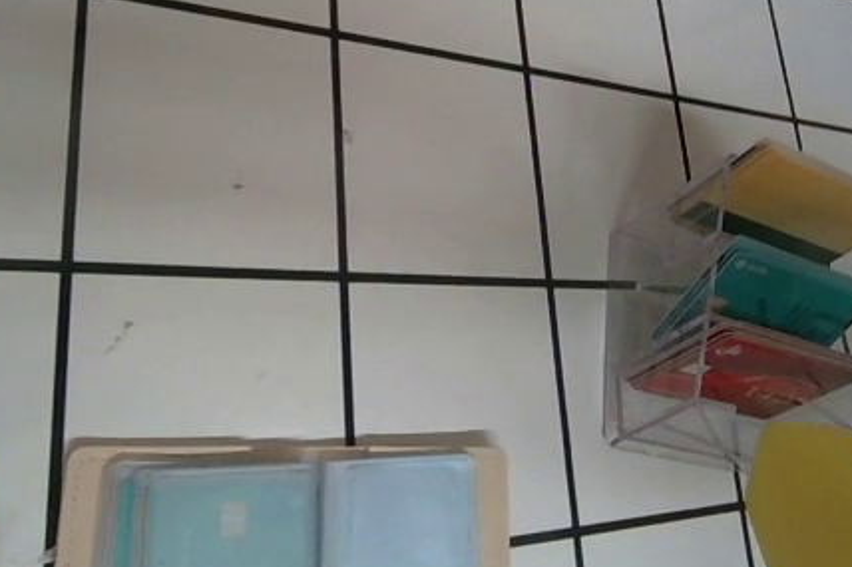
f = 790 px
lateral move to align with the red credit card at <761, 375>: 6.6 inches right
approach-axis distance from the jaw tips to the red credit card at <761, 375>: 7.3 inches
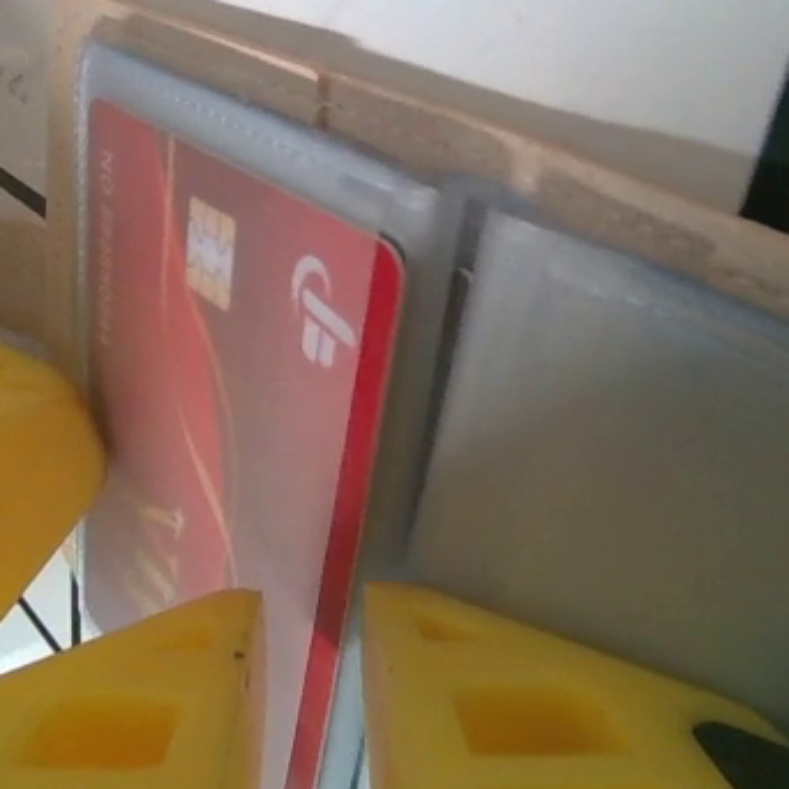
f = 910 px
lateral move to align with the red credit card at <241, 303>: 0.3 inches left
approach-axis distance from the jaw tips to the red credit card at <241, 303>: 0.8 inches
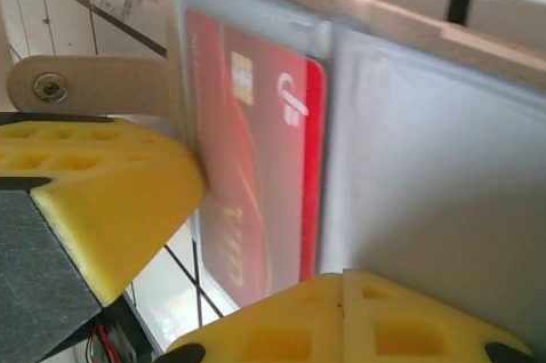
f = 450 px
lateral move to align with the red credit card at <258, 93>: 0.7 inches left
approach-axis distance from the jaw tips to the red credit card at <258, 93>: 1.0 inches
